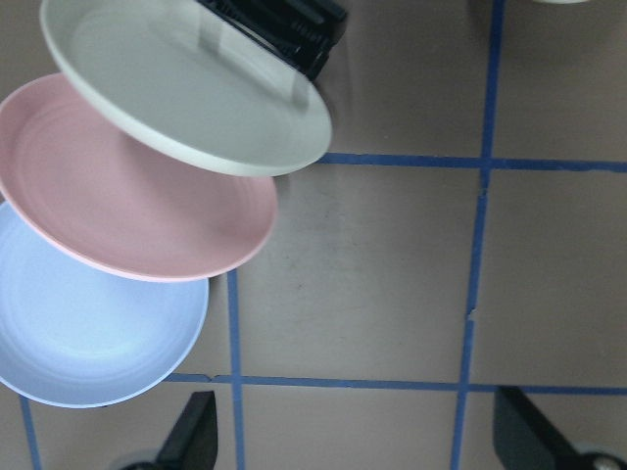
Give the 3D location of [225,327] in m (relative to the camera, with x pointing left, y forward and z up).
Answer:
(0.094, 0.473, -0.094)

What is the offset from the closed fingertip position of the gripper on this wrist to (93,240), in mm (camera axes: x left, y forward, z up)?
(157, 134, 55)

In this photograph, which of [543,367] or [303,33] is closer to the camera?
[303,33]

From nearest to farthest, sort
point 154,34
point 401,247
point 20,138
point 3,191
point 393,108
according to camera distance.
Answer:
1. point 3,191
2. point 20,138
3. point 154,34
4. point 393,108
5. point 401,247

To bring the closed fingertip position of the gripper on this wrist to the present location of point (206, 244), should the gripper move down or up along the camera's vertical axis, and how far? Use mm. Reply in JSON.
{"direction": "up", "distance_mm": 52}

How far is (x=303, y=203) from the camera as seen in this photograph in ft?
1.436

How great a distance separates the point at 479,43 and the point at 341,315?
28.5 centimetres

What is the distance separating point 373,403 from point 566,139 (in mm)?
328

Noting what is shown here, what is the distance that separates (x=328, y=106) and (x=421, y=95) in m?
0.084

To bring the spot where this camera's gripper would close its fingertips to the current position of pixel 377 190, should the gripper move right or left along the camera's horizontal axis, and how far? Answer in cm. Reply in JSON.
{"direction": "right", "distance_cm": 4.6}

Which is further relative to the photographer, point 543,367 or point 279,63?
point 543,367

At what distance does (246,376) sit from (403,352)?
0.553ft

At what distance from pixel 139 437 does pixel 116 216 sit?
310 mm

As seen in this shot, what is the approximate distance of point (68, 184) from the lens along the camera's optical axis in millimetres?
314

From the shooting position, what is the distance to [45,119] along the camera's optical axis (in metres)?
0.319

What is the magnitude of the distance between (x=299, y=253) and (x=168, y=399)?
0.725 ft

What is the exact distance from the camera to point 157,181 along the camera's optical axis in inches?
14.03

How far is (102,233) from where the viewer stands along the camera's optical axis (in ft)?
0.997

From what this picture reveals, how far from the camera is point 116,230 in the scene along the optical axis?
0.312 metres

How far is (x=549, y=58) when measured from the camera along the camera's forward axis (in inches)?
15.76

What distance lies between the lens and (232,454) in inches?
20.20

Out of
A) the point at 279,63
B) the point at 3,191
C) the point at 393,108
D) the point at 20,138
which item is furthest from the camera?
the point at 393,108

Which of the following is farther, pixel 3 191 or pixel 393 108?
pixel 393 108

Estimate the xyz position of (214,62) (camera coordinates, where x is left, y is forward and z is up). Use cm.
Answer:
(8.4, 37.2, 14.3)

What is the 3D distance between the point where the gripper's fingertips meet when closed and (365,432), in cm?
38.0

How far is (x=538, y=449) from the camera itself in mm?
116

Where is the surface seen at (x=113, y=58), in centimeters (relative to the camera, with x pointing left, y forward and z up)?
(13.6, 30.4, 12.0)
